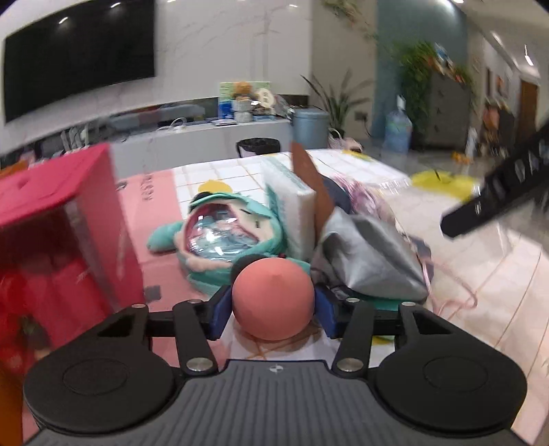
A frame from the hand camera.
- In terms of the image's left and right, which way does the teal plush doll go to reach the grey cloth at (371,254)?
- Right.
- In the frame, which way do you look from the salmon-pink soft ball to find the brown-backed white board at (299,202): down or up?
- Up.
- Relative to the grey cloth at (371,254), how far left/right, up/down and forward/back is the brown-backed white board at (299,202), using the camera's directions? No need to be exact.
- Left: 4 centimetres / up: 3 centimetres / forward: 4 centimetres.
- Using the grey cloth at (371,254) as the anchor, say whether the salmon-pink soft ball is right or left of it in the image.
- Left.
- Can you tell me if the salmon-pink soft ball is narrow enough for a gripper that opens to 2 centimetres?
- No.
